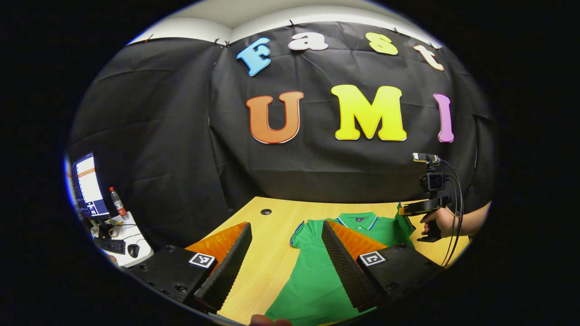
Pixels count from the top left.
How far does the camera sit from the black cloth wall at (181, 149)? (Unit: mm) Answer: 618mm.
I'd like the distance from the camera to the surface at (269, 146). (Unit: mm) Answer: 724mm.
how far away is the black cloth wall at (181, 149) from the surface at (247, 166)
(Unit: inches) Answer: 15.6in.
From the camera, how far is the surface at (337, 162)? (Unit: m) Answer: 0.642m.
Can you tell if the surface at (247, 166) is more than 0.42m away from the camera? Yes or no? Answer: Yes.
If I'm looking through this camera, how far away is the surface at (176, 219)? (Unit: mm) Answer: 587mm.
